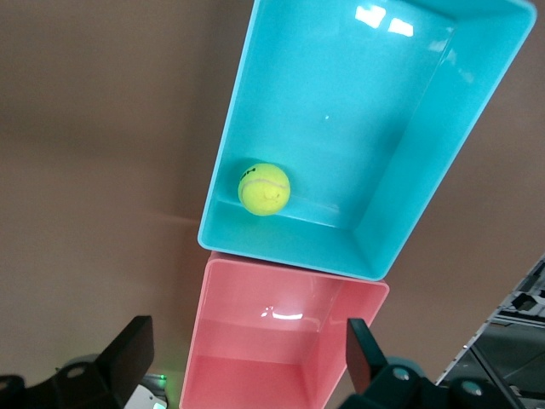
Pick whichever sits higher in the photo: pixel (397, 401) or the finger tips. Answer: The finger tips.
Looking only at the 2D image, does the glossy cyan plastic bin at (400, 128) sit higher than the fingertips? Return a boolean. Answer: True.
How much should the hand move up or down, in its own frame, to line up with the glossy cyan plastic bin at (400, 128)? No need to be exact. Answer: Up by 13 centimetres.
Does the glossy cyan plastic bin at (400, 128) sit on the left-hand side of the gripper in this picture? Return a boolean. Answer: False
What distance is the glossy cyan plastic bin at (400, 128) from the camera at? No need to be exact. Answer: 43 centimetres.
